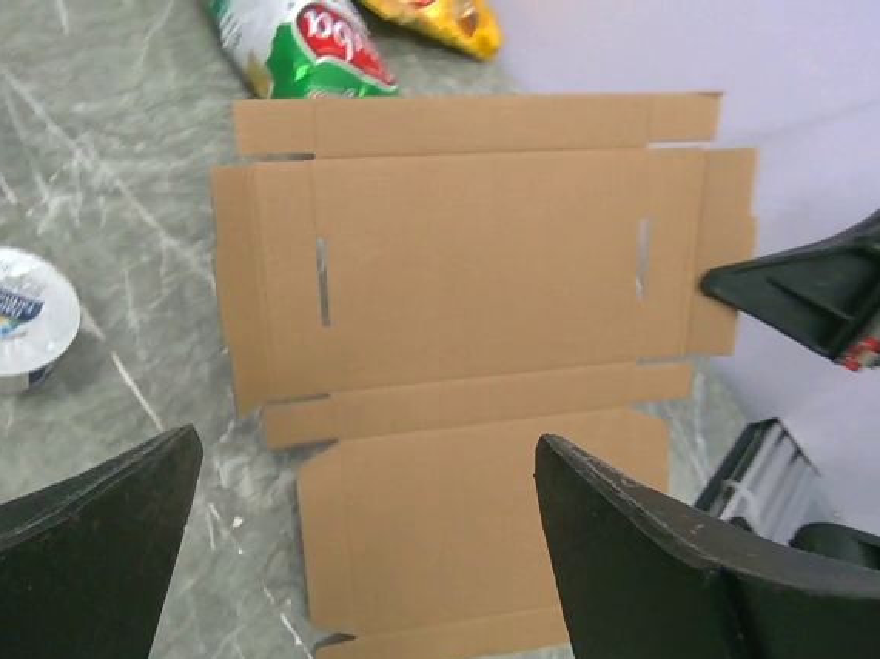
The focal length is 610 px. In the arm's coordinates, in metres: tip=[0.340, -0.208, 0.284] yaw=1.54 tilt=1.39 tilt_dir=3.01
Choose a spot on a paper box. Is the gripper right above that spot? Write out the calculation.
Paper box: at (456, 277)
Going straight down, the gripper lands at: (166, 585)
Error right in the picture ≈ 0.102 m
Error up in the picture ≈ 0.153 m
Picture right, in the arm's axes = (cos(yaw), sin(yaw)) = (cos(1.54), sin(1.54)) = (0.031, 1.000)
Picture up, in the arm's axes = (-sin(yaw), cos(yaw)) = (-1.000, 0.031)
Move = error right * picture right + error up * picture up = 0.102 * (0.031, 1.000) + 0.153 * (-1.000, 0.031) = (-0.150, 0.107) m
Target = tip + move = (0.340, -0.208) + (-0.150, 0.107) = (0.190, -0.101) m
Length of the move = sqrt((-0.150)^2 + 0.107^2) = 0.184 m
Lined up (within 0.02 m)? 0.184 >= 0.02, so no
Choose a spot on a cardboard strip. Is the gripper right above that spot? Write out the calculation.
Cardboard strip: at (381, 411)
Going straight down, the gripper lands at: (166, 585)
Error right in the picture ≈ 0.088 m
Error up in the picture ≈ 0.092 m
Picture right, in the arm's axes = (cos(yaw), sin(yaw)) = (cos(1.54), sin(1.54)) = (0.031, 1.000)
Picture up, in the arm's axes = (-sin(yaw), cos(yaw)) = (-1.000, 0.031)
Move = error right * picture right + error up * picture up = 0.088 * (0.031, 1.000) + 0.092 * (-1.000, 0.031) = (-0.089, 0.091) m
Target = tip + move = (0.340, -0.208) + (-0.089, 0.091) = (0.251, -0.117) m
Length of the move = sqrt((-0.089)^2 + 0.091^2) = 0.127 m
Lined up (within 0.02 m)? 0.127 >= 0.02, so no
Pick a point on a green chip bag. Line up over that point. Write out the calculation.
Green chip bag: at (295, 46)
Going straight down, the gripper lands at: (166, 585)
Error right in the picture ≈ 0.007 m
Error up in the picture ≈ 0.370 m
Picture right, in the arm's axes = (cos(yaw), sin(yaw)) = (cos(1.54), sin(1.54)) = (0.031, 1.000)
Picture up, in the arm's axes = (-sin(yaw), cos(yaw)) = (-1.000, 0.031)
Move = error right * picture right + error up * picture up = 0.007 * (0.031, 1.000) + 0.370 * (-1.000, 0.031) = (-0.370, 0.018) m
Target = tip + move = (0.340, -0.208) + (-0.370, 0.018) = (-0.030, -0.190) m
Length of the move = sqrt((-0.370)^2 + 0.018^2) = 0.370 m
Lined up already (within 0.02 m)? 0.370 >= 0.02, so no
